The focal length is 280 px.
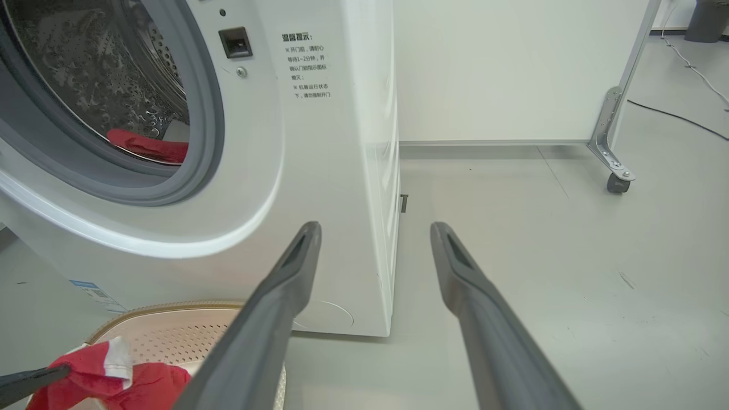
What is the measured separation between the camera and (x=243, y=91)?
0.23 meters

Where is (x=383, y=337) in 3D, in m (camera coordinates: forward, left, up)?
(0.471, -0.032, -0.225)

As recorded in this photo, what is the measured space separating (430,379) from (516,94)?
0.71 metres

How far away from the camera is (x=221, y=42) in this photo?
8.26 inches

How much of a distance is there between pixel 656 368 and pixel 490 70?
0.68 metres

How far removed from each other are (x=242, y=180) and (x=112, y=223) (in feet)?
0.78

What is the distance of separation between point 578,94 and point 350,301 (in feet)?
2.57

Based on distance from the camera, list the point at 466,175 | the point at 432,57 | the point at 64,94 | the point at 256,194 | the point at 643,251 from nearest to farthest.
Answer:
the point at 256,194
the point at 64,94
the point at 643,251
the point at 432,57
the point at 466,175

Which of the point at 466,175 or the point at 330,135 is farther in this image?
the point at 466,175

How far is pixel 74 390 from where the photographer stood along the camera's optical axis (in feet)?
0.76

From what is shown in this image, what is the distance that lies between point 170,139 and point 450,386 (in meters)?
0.67

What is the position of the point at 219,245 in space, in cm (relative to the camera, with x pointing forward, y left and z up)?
(35.0, 18.2, -5.2)

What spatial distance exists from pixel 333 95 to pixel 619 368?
55.3cm

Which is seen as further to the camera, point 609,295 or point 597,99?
point 597,99

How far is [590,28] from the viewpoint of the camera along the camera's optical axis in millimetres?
613

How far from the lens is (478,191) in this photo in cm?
76.3

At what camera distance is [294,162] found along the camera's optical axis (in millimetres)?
249

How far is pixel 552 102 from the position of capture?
2.410ft

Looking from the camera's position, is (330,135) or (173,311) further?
(173,311)

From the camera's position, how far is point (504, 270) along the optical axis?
0.56 metres

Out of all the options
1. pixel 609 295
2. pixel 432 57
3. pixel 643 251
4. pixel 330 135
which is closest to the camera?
pixel 330 135

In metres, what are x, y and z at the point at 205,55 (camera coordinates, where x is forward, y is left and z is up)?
(0.217, 0.125, 0.117)

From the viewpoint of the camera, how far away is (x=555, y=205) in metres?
0.69
